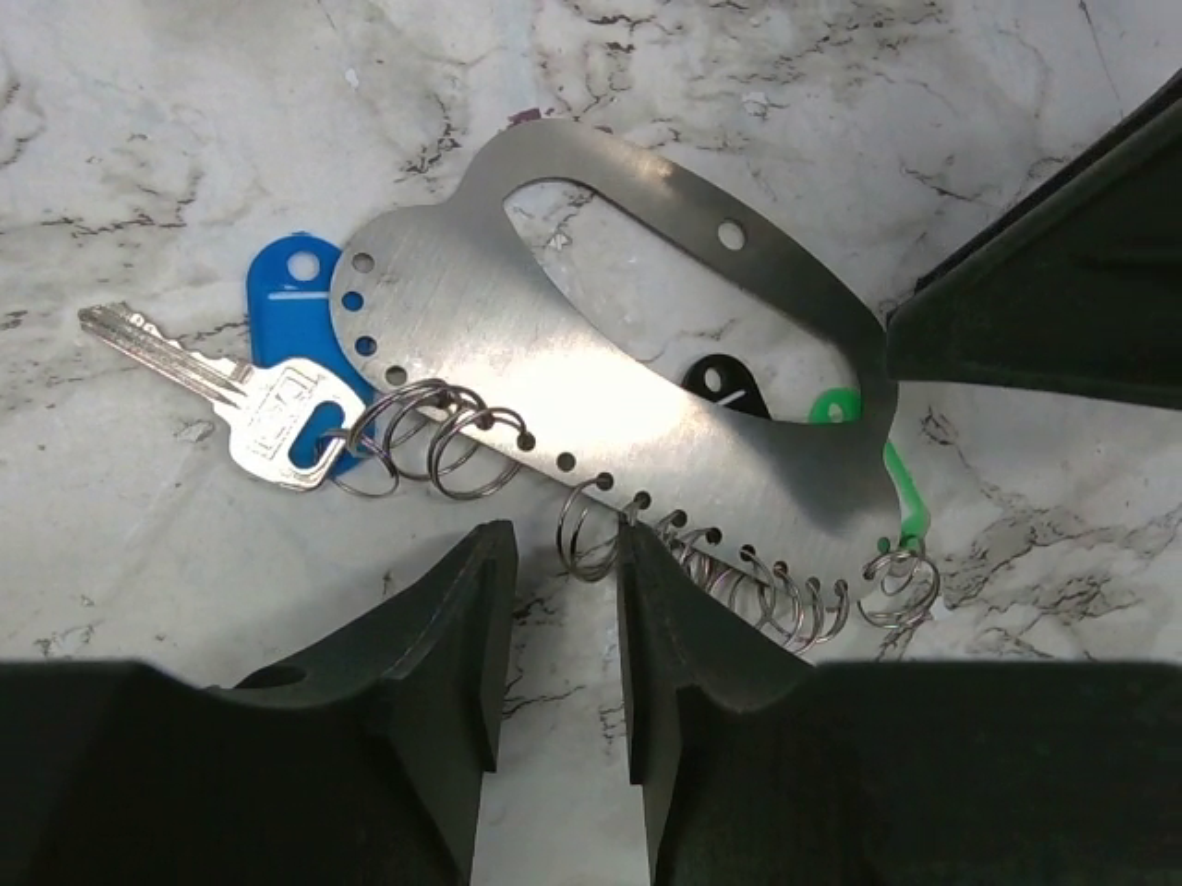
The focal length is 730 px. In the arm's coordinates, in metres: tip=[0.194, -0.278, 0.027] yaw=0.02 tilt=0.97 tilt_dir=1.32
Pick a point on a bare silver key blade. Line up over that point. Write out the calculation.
Bare silver key blade: at (268, 405)
Spot straight below the gripper: (542, 538)
Gap right in the image ≈ -0.056 m
Gap up in the image ≈ 0.028 m
Image right, in the arm's axes = (cos(yaw), sin(yaw)) = (cos(0.02), sin(0.02)) = (1.000, 0.020)
Image up, in the arm's axes = (-sin(yaw), cos(yaw)) = (-0.020, 1.000)
Move = gap right · image right + gap up · image up = -0.056 · (1.000, 0.020) + 0.028 · (-0.020, 1.000) = (-0.057, 0.027) m
Target = tip + move = (0.194, -0.278) + (-0.057, 0.027) = (0.137, -0.251) m
Distance to move = √((-0.057)² + 0.027²) = 0.063 m
Already lined up (within 0.02 m)? 0.063 ≥ 0.02, so no
